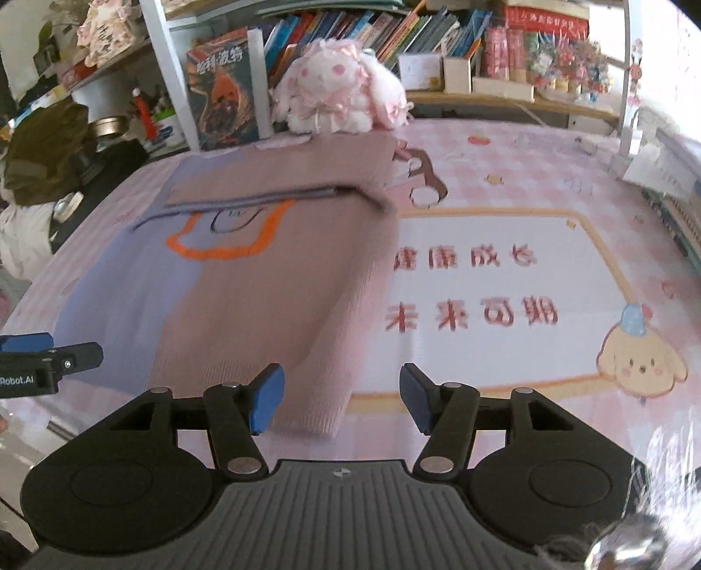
I'm checking: the printed white panel at <490, 285> further than 10 centimeters from the camera?

Yes

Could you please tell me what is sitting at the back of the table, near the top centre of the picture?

A pink-and-white plush toy with long ears.

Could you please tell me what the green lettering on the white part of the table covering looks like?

The lettering is actually red rather than green, and it consists of Chinese characters.

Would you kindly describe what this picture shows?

A partly folded knitted garment lies on a pink checked table covering in front of a black gripper, with books and a plush toy on and around a shelf behind it.

What's the distance to the upright book at <224, 92> from the camera position in cm? A rough figure will do.

51 centimeters

